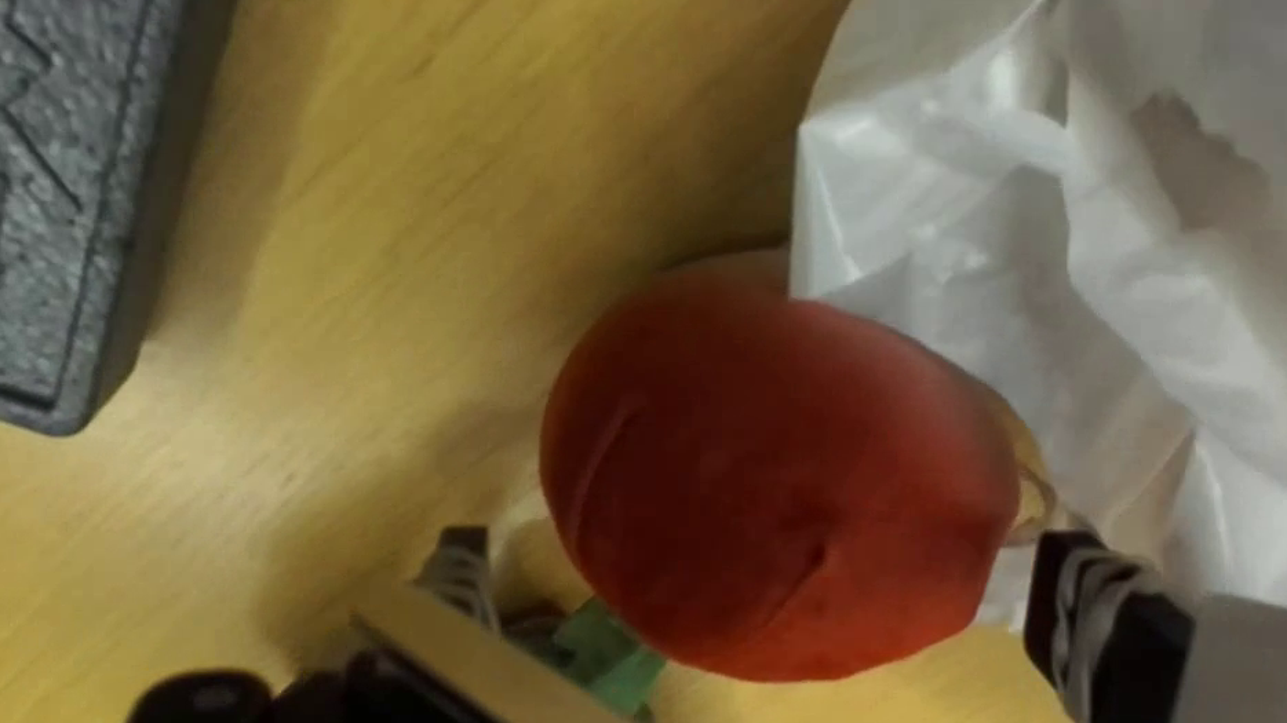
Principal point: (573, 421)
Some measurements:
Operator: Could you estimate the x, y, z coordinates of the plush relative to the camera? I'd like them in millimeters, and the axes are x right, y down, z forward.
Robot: (32, 5, 156)
